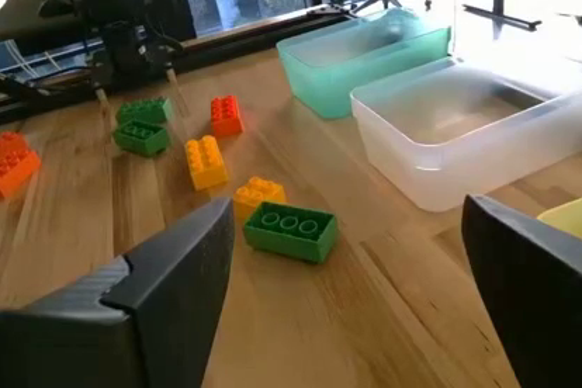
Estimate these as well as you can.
the move from the teal bin at <354, 65> to the green brick at <293, 232> in camera left/right, up/down, forward/back?
Options: left: 6.0 cm; up: 14.6 cm; back: 16.1 cm | right: 6.0 cm; up: 14.6 cm; back: 16.1 cm | right: 6.0 cm; down: 14.6 cm; back: 16.1 cm | left: 6.0 cm; down: 14.6 cm; back: 16.1 cm
Answer:
left: 6.0 cm; down: 14.6 cm; back: 16.1 cm
Is the green brick at <293, 232> less than 2 cm wide?
Options: No | Yes
Answer:
No
